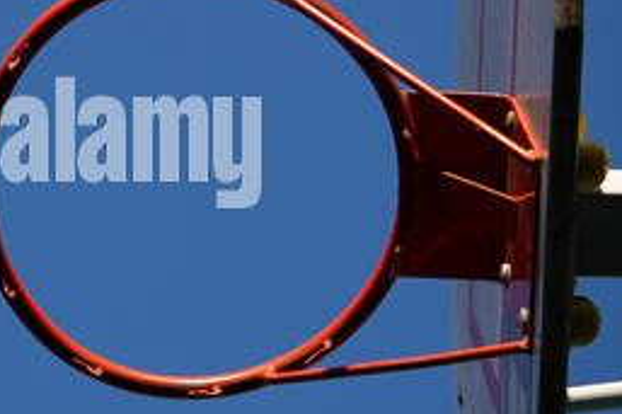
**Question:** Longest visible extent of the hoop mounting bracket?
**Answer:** 0.7 ft

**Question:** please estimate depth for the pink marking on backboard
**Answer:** 6.3 ft

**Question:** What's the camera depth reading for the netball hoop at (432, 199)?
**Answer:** 6.3 ft

